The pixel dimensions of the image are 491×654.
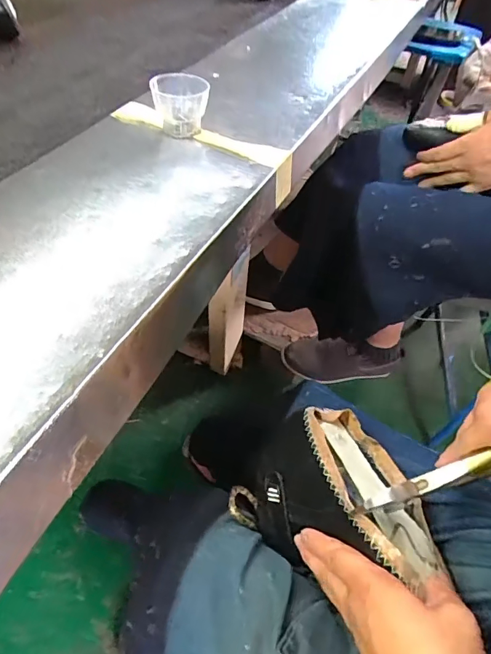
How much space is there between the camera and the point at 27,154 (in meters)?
0.530

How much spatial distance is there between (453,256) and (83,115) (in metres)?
0.554

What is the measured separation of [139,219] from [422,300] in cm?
46.7

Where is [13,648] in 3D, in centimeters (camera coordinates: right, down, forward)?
(-38.3, 53.3, 72.4)

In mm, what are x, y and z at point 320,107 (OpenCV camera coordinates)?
(101, -297, 592)

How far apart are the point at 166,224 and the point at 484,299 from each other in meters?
0.514

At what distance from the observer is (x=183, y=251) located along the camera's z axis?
1.267 ft

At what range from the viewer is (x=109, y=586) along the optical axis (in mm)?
797

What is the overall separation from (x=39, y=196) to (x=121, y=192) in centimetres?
7.5

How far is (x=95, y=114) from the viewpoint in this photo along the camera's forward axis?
0.614 metres

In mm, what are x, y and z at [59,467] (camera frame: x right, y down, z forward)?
(-119, 90, 279)

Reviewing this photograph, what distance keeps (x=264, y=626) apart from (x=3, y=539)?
204mm

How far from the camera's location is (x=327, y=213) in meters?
0.715

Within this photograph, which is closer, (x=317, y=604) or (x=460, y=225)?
(x=317, y=604)

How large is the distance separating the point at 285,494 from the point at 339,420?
9.0 centimetres

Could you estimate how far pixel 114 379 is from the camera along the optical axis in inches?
13.03

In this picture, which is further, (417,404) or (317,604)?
(417,404)

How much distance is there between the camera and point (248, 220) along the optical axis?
0.443 m

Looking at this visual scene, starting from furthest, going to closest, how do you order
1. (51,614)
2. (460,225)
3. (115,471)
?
(115,471) → (51,614) → (460,225)

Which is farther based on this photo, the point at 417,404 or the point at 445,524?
the point at 417,404

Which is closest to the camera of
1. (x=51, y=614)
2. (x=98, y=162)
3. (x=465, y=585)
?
(x=465, y=585)

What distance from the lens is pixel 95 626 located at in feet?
2.500

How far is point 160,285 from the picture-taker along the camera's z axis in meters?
0.358
